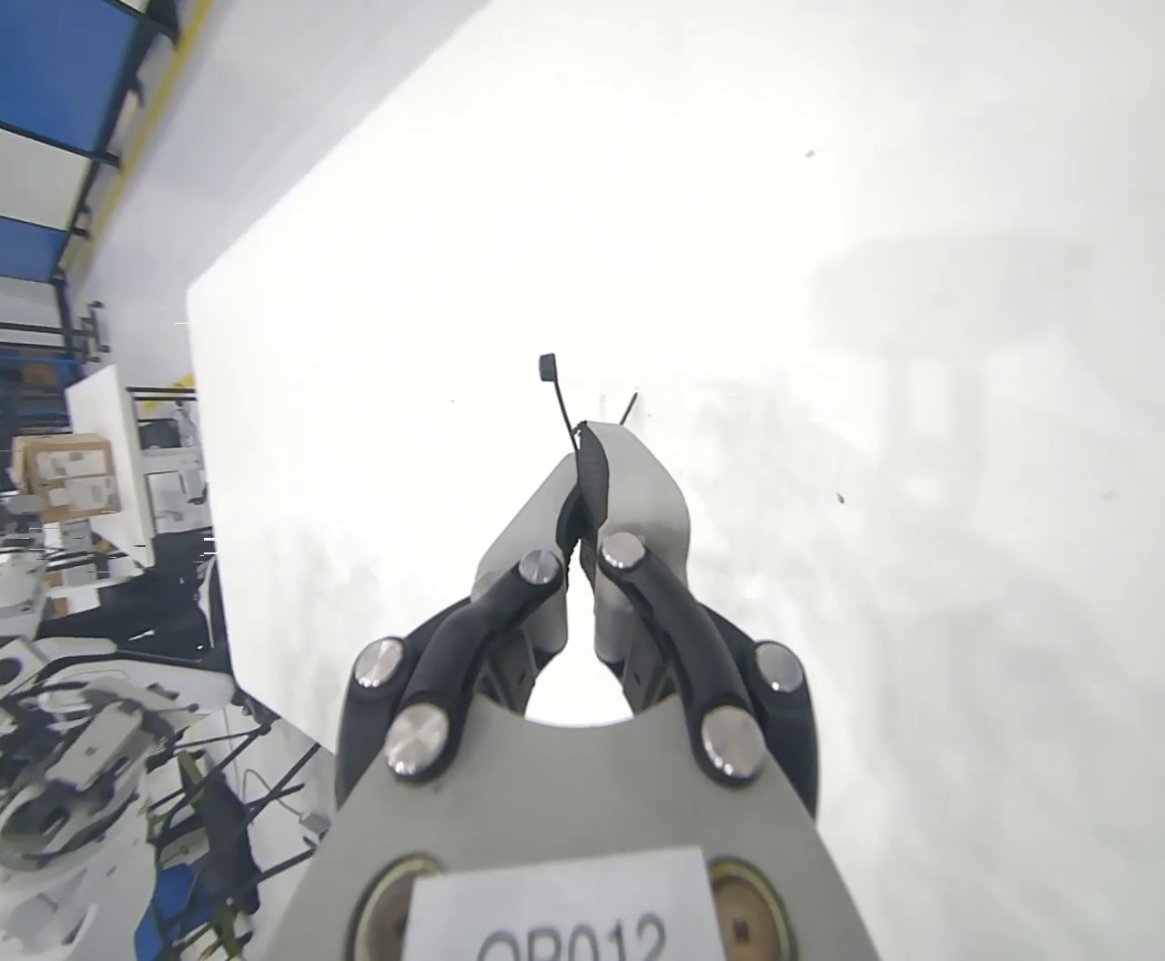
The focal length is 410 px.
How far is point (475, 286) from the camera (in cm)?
26.4
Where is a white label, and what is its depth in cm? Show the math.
Location: (644, 905)
Endpoints: (410, 904), (712, 904)
Apparent size = 712 − 410 = 302 px
True size ≈ 3.3 cm
Depth = focal length × true size / apparent size = 410 × 3.3 / 302 = 4.5 cm
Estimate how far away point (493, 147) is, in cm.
24.4
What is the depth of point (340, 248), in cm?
34.3
